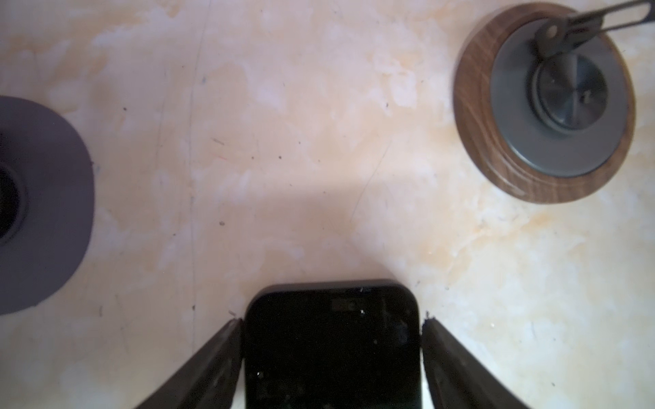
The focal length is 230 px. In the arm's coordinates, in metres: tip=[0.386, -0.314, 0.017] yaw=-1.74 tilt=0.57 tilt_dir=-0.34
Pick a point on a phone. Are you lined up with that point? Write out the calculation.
Phone: pixel (333, 337)
Going straight down, the gripper lands at: (330, 335)
Gap right in the picture ≈ 0.001 m
Gap up in the picture ≈ 0.000 m
Picture right, in the arm's axes = (cos(yaw), sin(yaw)) = (cos(-1.74), sin(-1.74)) = (-0.168, -0.986)
Picture up, in the arm's axes = (-sin(yaw), cos(yaw)) = (0.986, -0.168)
Move = gap right × picture right + gap up × picture up = 0.001 × (-0.168, -0.986) + 0.000 × (0.986, -0.168) = (0.000, -0.001) m
New position = tip + move = (0.386, -0.314) + (0.000, -0.001) = (0.386, -0.315) m
Length of the move = √(0.000² + (-0.001)²) = 0.001 m
Lined up (within 0.02 m)? 0.001 < 0.02, so yes
